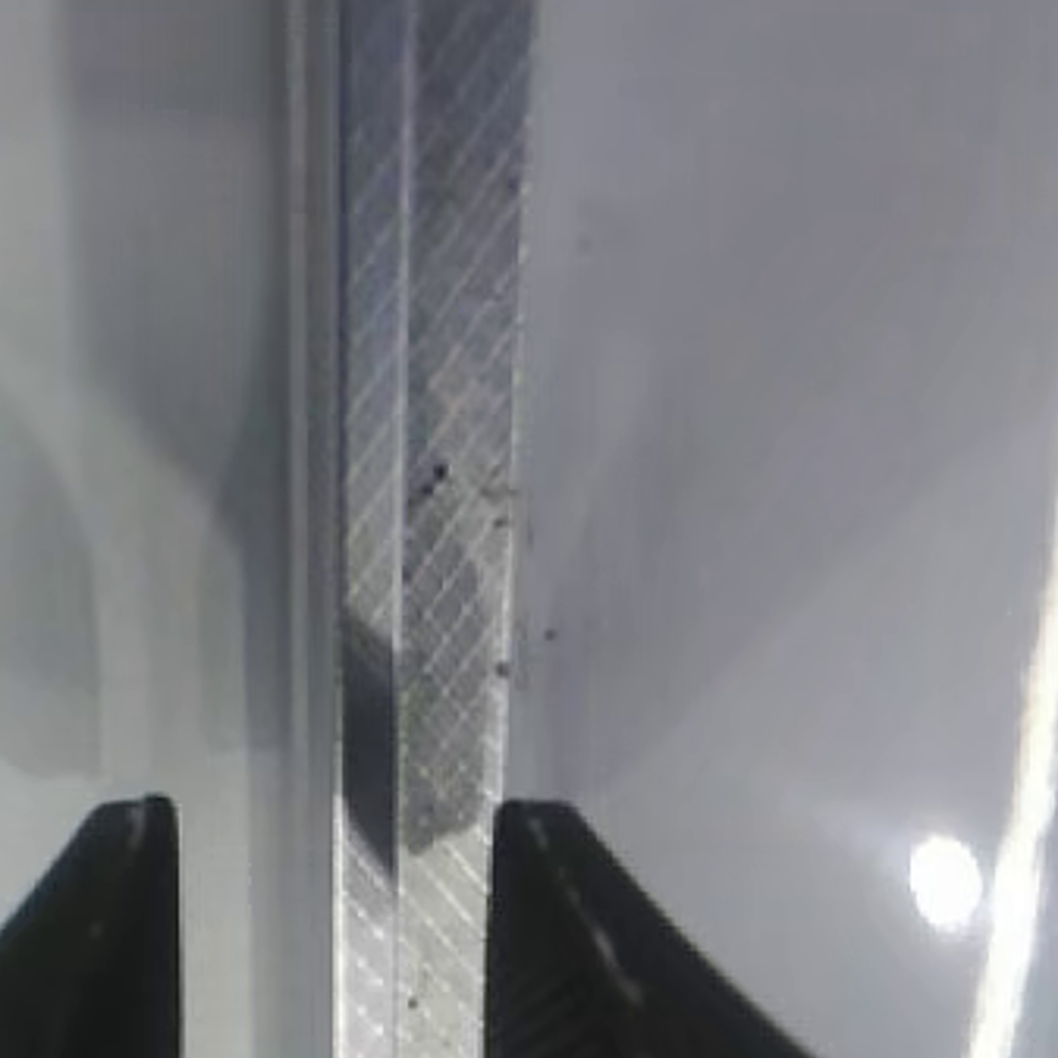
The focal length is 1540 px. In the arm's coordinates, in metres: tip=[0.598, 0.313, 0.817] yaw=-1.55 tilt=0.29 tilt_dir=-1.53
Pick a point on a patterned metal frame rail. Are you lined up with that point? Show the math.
Patterned metal frame rail: pixel (422, 441)
Where the gripper would land: (276, 800)
Gap right in the image ≈ 0.013 m
Gap up in the image ≈ 0.033 m
Image right, in the arm's axes = (cos(yaw), sin(yaw)) = (cos(-1.55), sin(-1.55)) = (0.021, -1.000)
Image up, in the arm's axes = (-sin(yaw), cos(yaw)) = (1.000, 0.021)
Move = gap right * image right + gap up * image up = 0.013 * (0.021, -1.000) + 0.033 * (1.000, 0.021) = (0.033, -0.012) m
Goal = tip + move = (0.598, 0.313) + (0.033, -0.012) = (0.631, 0.301) m
Length of the move = sqrt(0.033^2 + (-0.012)^2) = 0.035 m
Lined up (within 0.02 m)? 0.035 >= 0.02, so no
